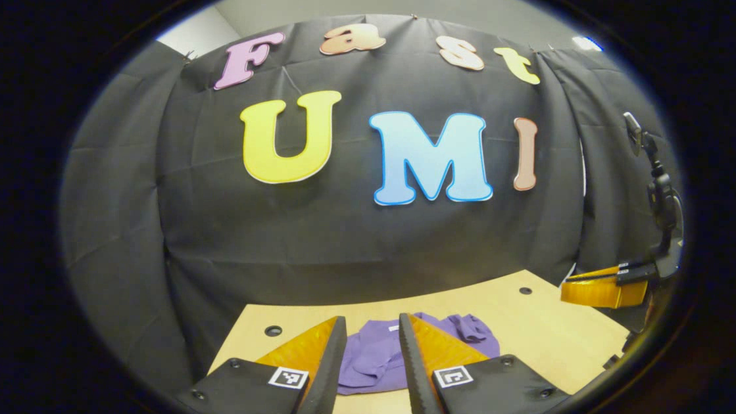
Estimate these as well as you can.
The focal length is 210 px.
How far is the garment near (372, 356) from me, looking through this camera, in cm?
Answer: Around 40.3 cm
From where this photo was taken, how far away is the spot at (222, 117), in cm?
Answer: Around 62.5 cm
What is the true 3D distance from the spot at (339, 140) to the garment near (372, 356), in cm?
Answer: Around 72.4 cm
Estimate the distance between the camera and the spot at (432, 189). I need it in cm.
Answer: Around 65.1 cm
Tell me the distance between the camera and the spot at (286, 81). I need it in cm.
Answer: Around 63.2 cm
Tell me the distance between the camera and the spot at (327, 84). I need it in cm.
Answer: Around 63.8 cm
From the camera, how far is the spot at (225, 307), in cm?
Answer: Around 69.0 cm
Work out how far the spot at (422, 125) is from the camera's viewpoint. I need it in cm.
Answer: Around 64.6 cm
